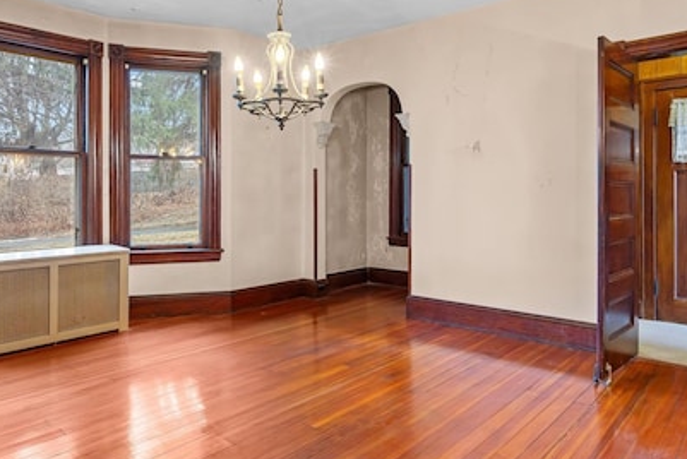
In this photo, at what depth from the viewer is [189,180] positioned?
538cm

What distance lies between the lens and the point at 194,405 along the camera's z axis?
319cm

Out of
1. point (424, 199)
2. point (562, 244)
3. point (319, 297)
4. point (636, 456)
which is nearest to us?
point (636, 456)

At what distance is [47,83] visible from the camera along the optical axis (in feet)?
14.8

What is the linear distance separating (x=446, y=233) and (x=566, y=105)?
1.52 meters

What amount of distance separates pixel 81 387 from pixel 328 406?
5.25 ft

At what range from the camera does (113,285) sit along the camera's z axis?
4610 mm

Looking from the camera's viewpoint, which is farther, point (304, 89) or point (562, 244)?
point (562, 244)

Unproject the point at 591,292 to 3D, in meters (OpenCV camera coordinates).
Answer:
(1.89, 0.46, 4.39)

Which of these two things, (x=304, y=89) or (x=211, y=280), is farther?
(x=211, y=280)

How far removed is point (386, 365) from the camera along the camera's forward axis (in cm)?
397

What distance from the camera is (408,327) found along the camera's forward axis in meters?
5.04

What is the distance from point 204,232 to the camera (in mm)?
5436

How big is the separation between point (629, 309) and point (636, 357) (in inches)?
15.4

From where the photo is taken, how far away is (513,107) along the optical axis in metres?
4.66

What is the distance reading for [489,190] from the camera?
4868mm

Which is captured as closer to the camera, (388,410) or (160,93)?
(388,410)

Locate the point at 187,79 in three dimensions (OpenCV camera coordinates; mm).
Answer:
(-1611, -1548, 5294)

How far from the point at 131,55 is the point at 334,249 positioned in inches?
128

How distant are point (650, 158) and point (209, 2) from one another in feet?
14.5

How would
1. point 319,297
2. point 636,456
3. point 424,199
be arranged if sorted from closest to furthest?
point 636,456 → point 424,199 → point 319,297

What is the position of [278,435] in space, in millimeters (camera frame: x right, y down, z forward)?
(-347, 1060, 2841)

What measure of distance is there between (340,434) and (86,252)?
2.81 meters
